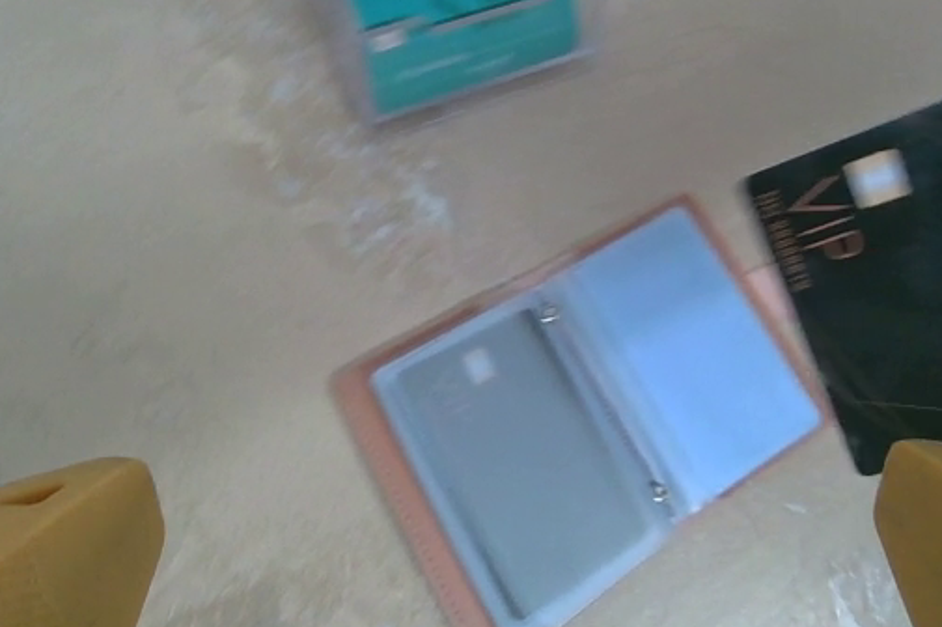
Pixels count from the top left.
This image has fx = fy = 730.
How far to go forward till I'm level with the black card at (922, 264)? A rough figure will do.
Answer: ~7 centimetres
